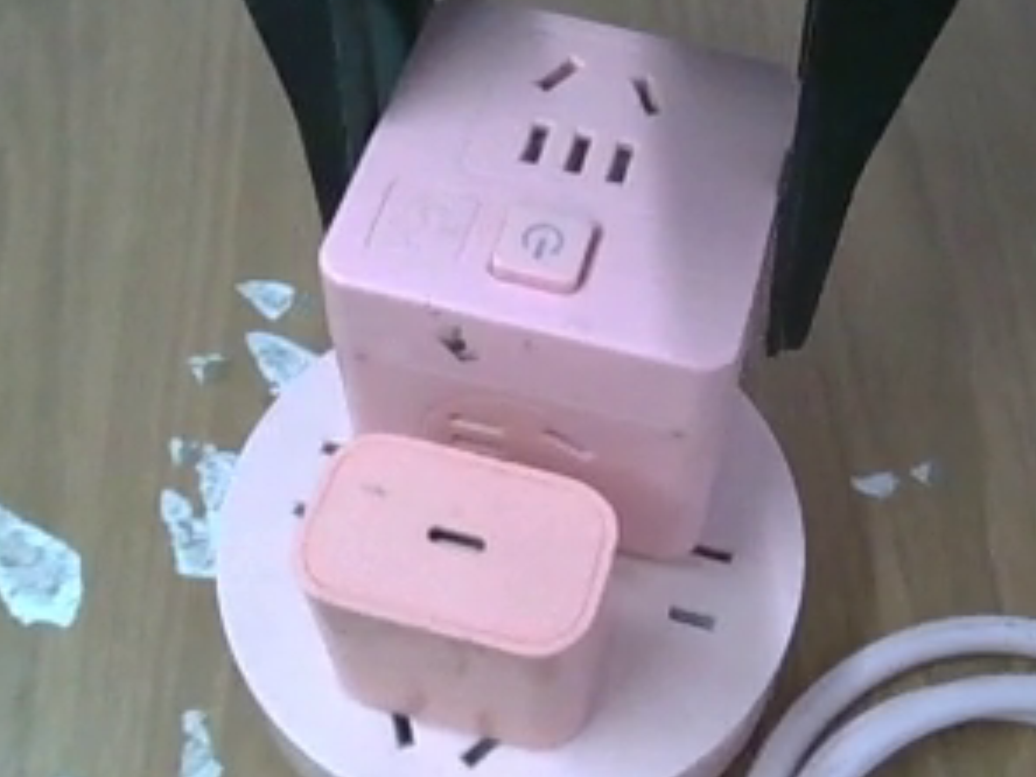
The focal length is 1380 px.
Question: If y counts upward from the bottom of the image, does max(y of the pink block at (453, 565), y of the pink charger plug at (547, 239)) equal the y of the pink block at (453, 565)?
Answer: no

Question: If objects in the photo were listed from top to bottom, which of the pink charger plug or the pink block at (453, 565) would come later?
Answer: the pink block

